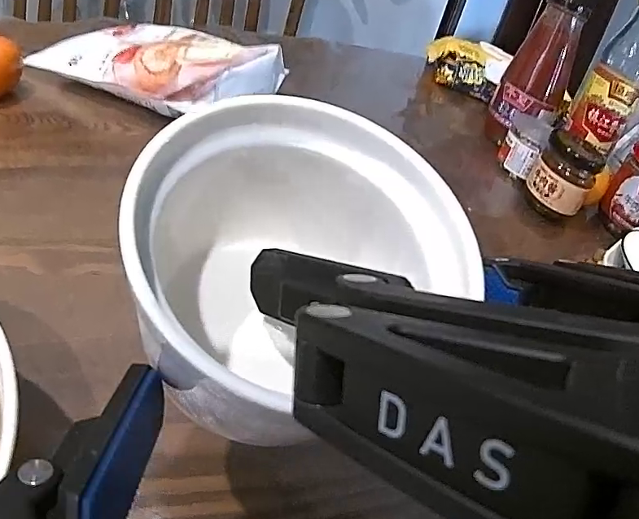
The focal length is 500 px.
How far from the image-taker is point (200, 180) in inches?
4.98

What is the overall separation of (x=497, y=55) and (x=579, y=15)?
191 mm

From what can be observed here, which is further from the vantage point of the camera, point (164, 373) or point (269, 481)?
point (269, 481)

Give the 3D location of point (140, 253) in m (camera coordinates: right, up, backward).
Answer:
(-0.035, 0.001, -0.093)

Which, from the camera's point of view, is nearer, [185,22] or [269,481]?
[269,481]

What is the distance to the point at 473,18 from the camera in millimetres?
3006

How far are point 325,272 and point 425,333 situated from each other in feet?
0.164

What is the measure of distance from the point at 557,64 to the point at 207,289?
459 mm

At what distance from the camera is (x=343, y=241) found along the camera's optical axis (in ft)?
0.485

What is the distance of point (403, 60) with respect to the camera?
25.80 inches

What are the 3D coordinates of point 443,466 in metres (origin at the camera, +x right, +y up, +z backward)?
(0.014, -0.022, -0.050)

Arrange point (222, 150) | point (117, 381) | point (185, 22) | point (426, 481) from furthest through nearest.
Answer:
point (185, 22)
point (117, 381)
point (222, 150)
point (426, 481)

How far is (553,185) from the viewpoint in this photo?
0.393 meters

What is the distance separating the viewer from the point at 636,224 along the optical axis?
0.408 m

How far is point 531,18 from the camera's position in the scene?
3.033 m

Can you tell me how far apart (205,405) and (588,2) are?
3391mm

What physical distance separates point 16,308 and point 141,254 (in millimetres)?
162

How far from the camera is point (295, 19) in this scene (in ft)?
3.716

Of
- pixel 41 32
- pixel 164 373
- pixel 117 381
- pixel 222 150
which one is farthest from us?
pixel 41 32

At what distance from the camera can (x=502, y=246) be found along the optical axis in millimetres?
362

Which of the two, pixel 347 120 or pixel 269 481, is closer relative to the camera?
pixel 347 120

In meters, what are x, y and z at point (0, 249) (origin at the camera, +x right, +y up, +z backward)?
(-0.172, 0.005, -0.231)

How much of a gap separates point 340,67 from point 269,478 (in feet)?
1.619
